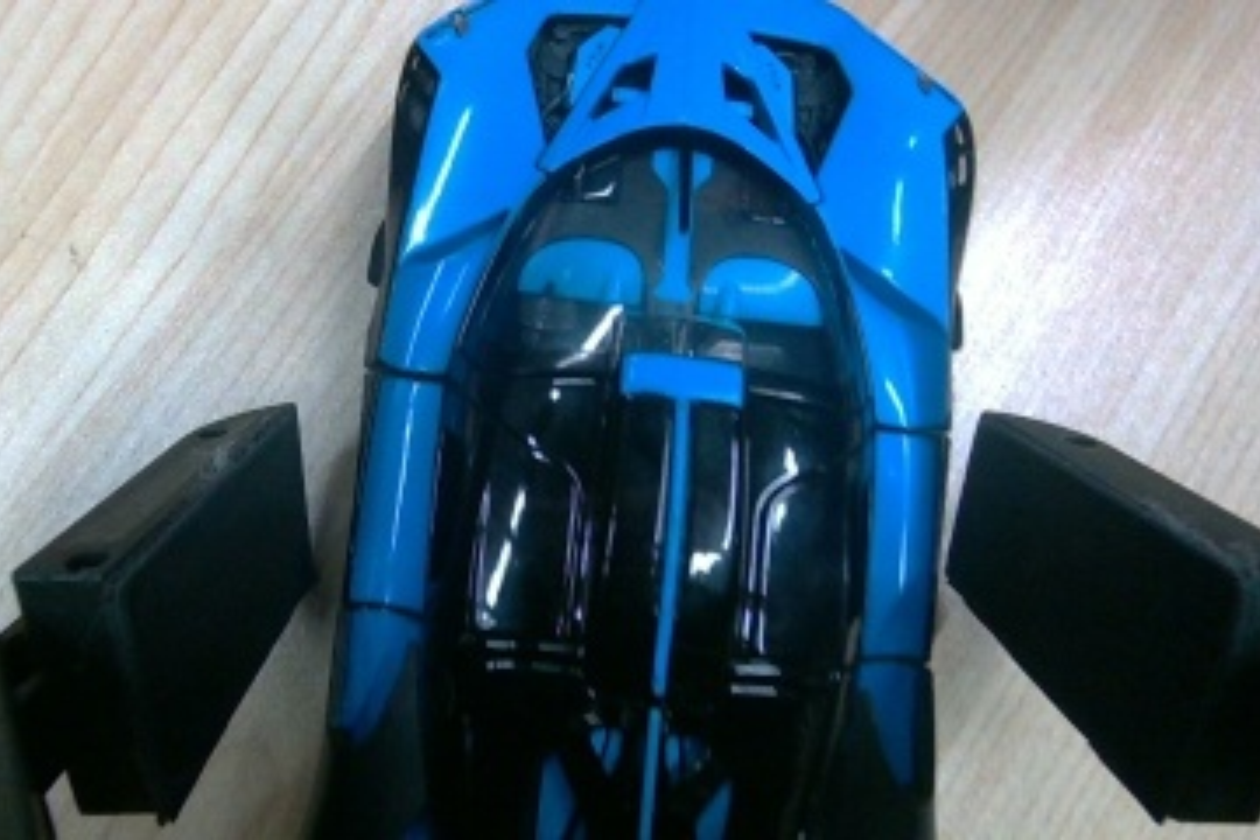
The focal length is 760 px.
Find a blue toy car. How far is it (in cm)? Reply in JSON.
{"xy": [638, 596], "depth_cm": 6.4}
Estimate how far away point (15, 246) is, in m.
0.108
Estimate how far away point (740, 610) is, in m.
0.066
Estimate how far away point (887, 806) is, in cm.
6.6
